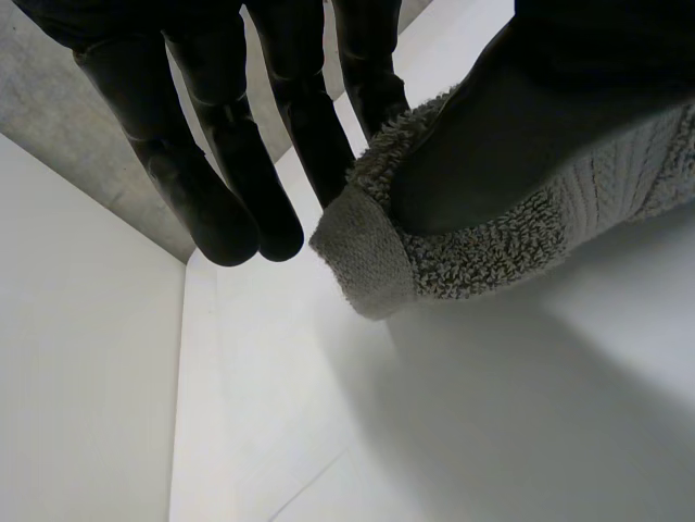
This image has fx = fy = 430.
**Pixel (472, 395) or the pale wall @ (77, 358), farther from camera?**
The pale wall @ (77, 358).

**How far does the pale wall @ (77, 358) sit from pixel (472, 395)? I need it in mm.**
336 mm.

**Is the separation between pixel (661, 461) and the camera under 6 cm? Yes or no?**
No.

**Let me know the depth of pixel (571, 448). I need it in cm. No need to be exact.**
14 cm.

